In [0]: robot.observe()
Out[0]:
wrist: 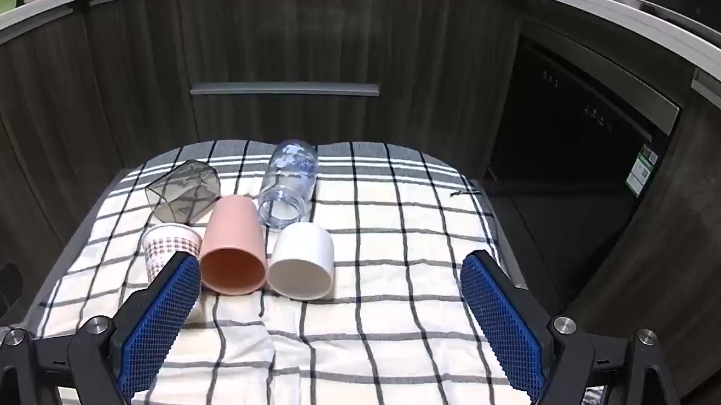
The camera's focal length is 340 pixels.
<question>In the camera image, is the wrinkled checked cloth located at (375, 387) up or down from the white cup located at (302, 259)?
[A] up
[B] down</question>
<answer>B</answer>
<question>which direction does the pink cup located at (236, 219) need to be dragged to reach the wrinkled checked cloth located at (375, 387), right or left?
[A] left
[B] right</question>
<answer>B</answer>
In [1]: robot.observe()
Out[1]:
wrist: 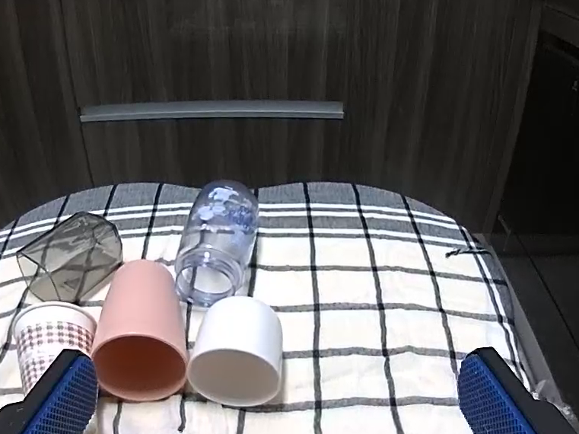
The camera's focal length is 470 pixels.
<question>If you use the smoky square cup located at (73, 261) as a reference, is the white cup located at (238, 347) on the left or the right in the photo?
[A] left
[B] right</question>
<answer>B</answer>
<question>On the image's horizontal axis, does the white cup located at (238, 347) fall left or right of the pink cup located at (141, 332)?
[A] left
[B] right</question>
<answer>B</answer>
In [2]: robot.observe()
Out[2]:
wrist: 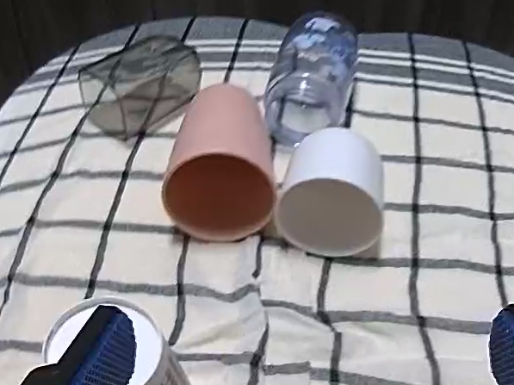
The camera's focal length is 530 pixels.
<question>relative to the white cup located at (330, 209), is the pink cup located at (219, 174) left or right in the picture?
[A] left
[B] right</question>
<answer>A</answer>
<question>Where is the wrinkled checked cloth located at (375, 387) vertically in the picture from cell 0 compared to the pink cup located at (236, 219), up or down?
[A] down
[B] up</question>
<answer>A</answer>
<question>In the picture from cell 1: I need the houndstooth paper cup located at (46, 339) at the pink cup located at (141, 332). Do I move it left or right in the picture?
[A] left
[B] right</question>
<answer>B</answer>
